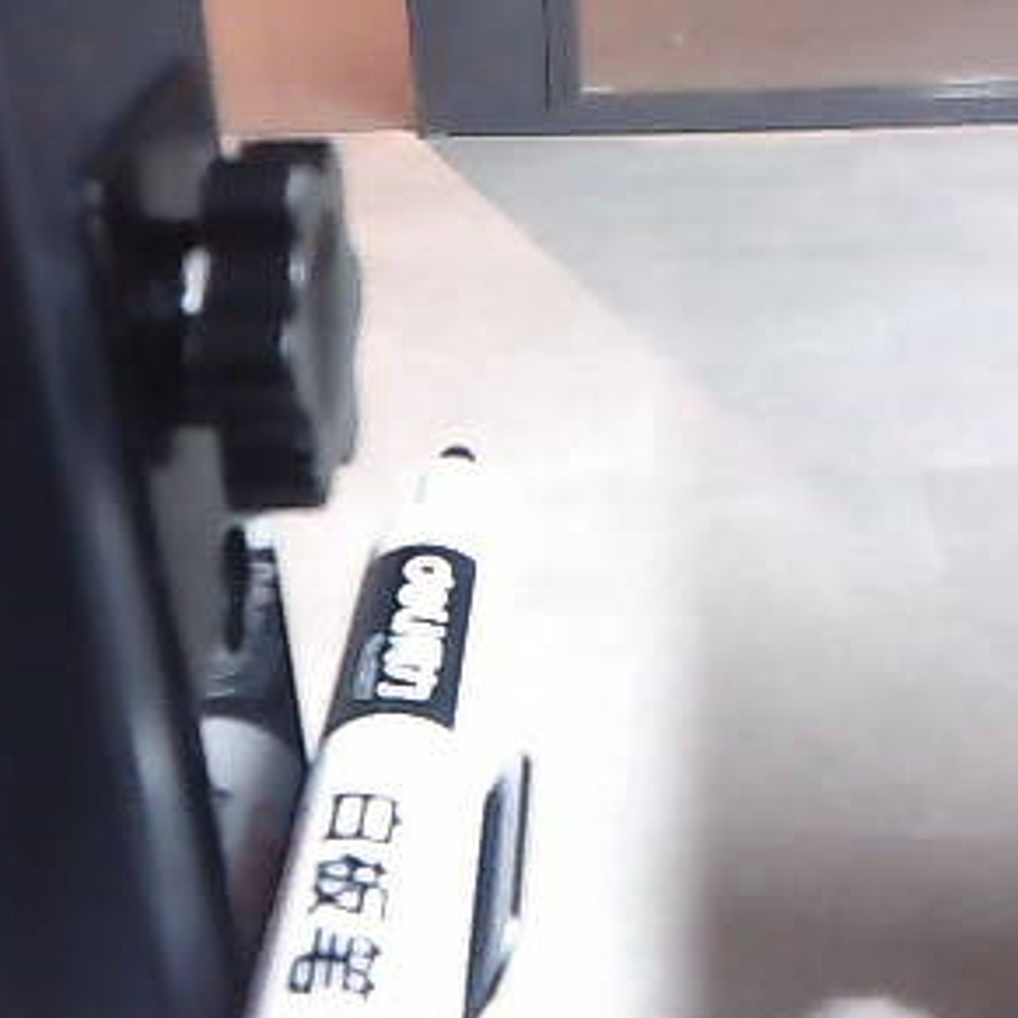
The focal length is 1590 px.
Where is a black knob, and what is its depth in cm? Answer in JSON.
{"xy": [274, 267], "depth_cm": 9.0}
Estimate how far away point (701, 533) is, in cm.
166.5
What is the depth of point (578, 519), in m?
1.696
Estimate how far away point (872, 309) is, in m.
2.101
